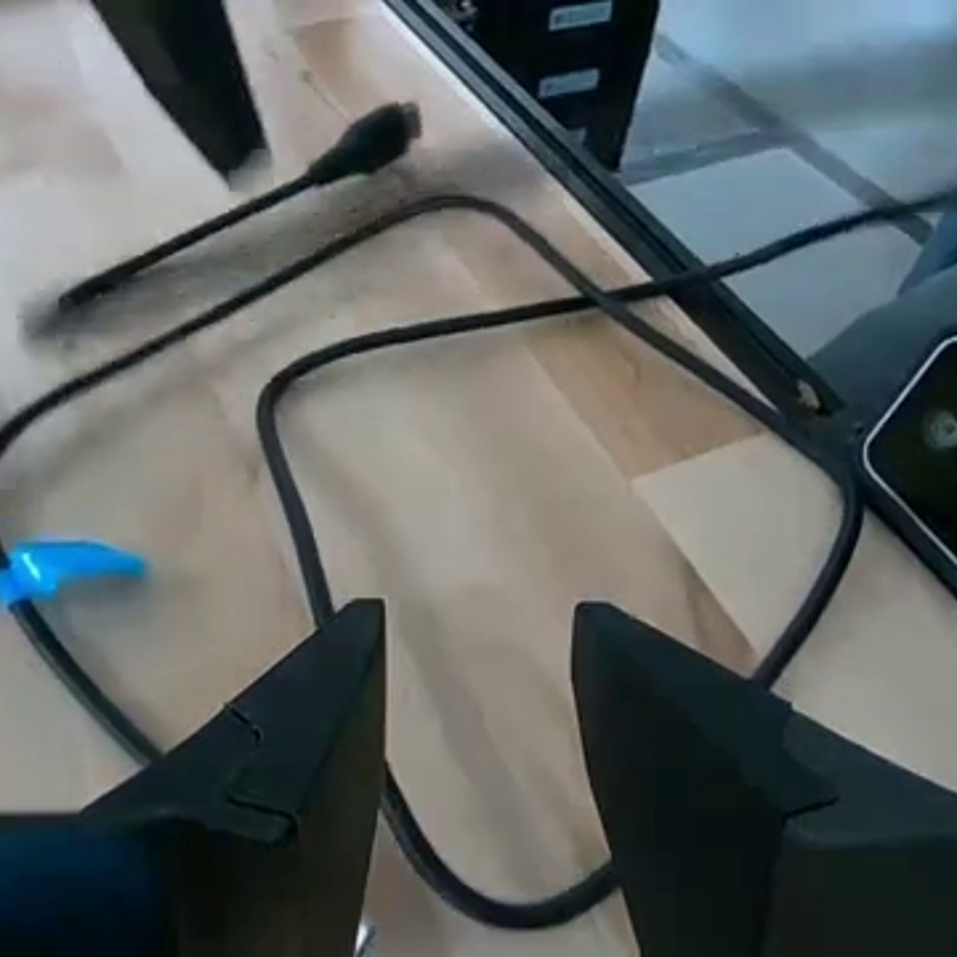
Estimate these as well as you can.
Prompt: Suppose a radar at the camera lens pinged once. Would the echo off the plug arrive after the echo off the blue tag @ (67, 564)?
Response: yes

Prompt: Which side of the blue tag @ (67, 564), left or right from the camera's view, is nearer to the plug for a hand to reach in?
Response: right

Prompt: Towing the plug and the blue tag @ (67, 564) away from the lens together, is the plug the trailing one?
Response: no

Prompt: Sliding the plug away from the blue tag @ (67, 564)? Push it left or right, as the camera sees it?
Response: right

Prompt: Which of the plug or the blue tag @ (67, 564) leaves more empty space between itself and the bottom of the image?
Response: the plug

